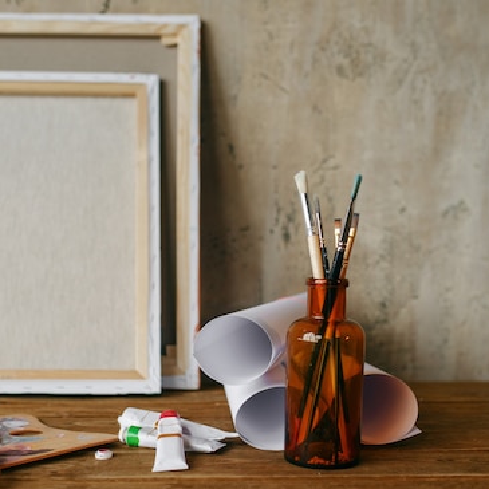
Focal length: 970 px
How wide should I open the fingers to get around the amber glass bottle?

3.0 in

Longest visible extent of the amber glass bottle?

7.5 in

